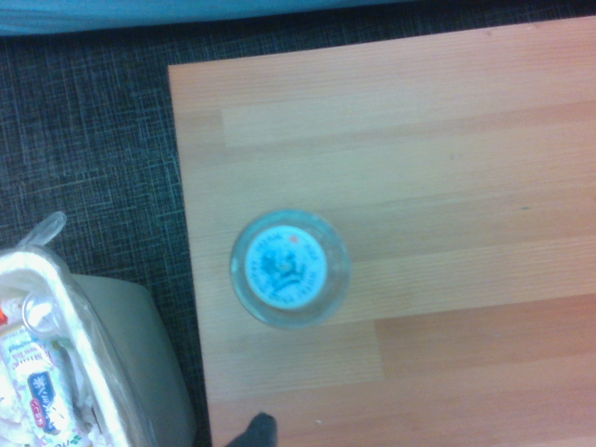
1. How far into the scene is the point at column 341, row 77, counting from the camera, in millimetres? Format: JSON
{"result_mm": 443}
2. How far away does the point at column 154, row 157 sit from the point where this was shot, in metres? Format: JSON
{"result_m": 0.905}
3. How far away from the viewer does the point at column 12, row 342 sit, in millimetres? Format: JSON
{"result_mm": 562}
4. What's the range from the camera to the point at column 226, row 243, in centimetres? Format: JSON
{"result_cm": 42.9}
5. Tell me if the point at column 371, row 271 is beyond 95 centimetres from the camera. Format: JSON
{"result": false}
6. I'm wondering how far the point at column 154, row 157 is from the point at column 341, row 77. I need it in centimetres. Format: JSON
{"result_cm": 53.2}
